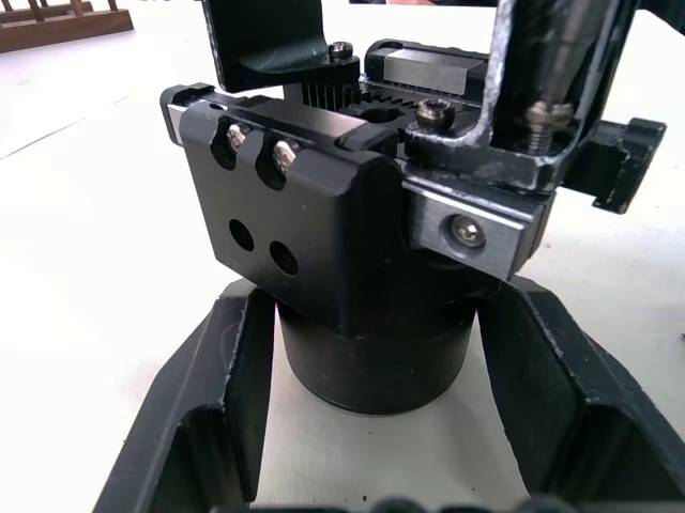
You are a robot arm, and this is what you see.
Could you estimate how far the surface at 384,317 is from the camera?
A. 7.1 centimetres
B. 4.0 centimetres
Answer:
A.
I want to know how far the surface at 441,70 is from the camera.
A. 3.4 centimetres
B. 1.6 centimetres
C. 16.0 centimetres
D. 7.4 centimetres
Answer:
D.
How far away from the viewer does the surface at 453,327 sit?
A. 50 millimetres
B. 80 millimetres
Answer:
B.
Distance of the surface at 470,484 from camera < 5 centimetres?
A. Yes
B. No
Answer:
B.
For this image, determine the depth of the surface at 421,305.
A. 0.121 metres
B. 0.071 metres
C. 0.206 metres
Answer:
B.
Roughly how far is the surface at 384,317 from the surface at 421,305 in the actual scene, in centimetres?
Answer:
0.7 centimetres.
